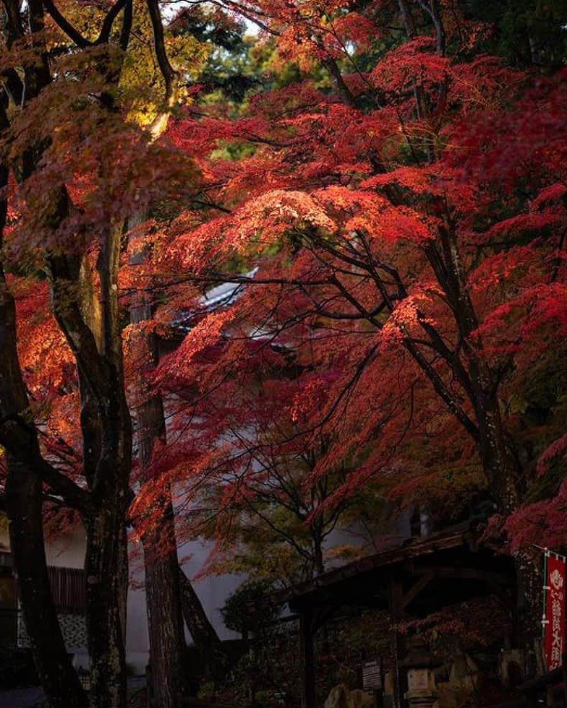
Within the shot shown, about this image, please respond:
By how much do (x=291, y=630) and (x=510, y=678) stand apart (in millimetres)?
8569

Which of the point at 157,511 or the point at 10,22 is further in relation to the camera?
the point at 157,511

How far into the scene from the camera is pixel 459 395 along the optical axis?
14492 millimetres

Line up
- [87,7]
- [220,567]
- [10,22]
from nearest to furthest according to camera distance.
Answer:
[10,22] → [87,7] → [220,567]

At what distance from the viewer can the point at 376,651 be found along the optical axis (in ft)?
67.0

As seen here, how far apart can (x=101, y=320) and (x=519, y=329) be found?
5.06 metres

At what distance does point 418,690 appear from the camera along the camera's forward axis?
14988mm

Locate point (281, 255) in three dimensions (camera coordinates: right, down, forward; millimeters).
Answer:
(-34, -2011, 21222)

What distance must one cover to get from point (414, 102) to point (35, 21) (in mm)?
5351

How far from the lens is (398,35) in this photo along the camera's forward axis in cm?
2110

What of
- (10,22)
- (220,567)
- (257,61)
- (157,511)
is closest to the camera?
(10,22)

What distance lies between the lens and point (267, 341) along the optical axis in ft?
49.7

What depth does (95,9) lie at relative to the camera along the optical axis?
44.2ft

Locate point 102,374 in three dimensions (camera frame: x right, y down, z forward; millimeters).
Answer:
(-1867, 214, 10771)

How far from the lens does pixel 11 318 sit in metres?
11.0

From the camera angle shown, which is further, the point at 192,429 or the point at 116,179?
the point at 192,429

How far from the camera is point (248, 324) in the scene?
17594 mm

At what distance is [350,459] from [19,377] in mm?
11466

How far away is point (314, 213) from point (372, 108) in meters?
9.96

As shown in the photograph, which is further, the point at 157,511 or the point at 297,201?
the point at 157,511

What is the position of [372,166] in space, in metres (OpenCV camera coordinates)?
(1.16, -2.43, 13.47)

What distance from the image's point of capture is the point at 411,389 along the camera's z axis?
14.5 metres

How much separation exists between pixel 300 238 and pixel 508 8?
6.46 m
